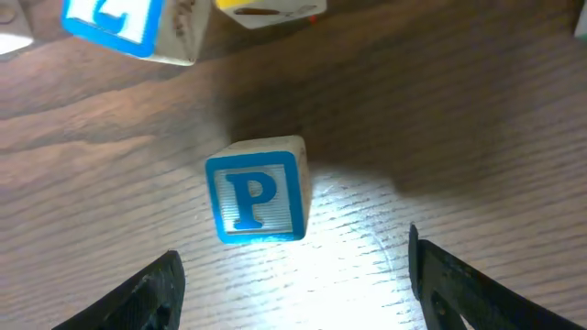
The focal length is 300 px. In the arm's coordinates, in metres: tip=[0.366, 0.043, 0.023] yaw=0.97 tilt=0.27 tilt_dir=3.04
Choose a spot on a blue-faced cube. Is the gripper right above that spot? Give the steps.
Blue-faced cube: at (258, 177)
Where the gripper would land: (301, 230)
Gap right in the picture ~ -0.010 m
Gap up in the picture ~ 0.031 m
Picture right, in the arm's axes = (cos(yaw), sin(yaw)) = (cos(0.97), sin(0.97)) = (0.565, 0.825)
Picture up, in the arm's axes = (-sin(yaw), cos(yaw)) = (-0.825, 0.565)
Move = gap right * picture right + gap up * picture up = -0.010 * (0.565, 0.825) + 0.031 * (-0.825, 0.565) = (-0.031, 0.009) m
New position = tip + move = (0.366, 0.043) + (-0.031, 0.009) = (0.335, 0.052) m
Length of the move = sqrt((-0.031)**2 + 0.009**2) = 0.032 m
Lined up (within 0.02 m)? 0.032 >= 0.02, so no
